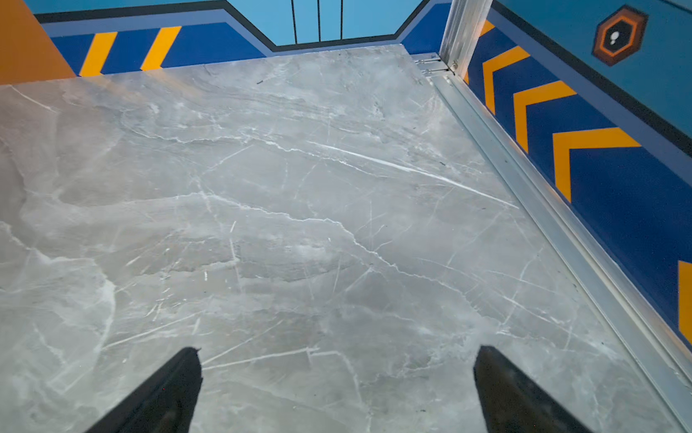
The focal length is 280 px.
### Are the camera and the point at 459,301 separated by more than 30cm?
no

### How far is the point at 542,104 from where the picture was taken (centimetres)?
35.7cm

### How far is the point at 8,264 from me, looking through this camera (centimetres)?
23.1cm

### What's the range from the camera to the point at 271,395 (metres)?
0.191m

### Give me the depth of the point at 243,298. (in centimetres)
22.4cm

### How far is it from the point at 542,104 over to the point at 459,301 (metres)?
0.281m

